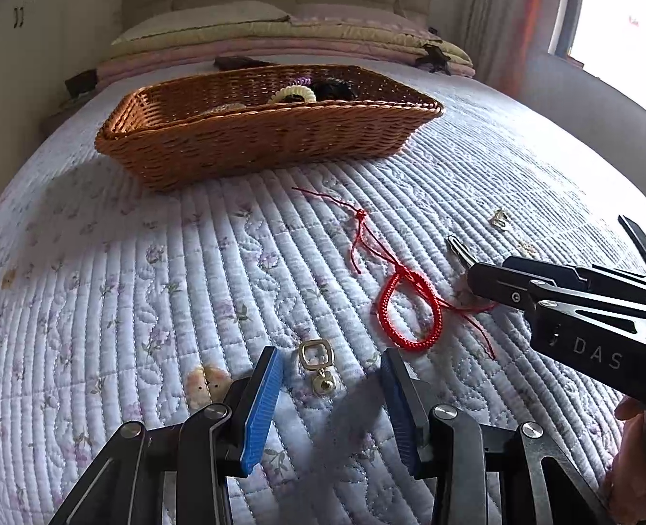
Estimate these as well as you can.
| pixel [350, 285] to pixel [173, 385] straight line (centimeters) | 10 |
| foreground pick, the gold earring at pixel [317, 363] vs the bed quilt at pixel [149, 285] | gold earring |
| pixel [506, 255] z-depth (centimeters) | 18 |
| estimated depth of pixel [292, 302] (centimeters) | 14 |
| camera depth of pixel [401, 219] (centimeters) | 20 |
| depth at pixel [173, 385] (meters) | 0.11 |
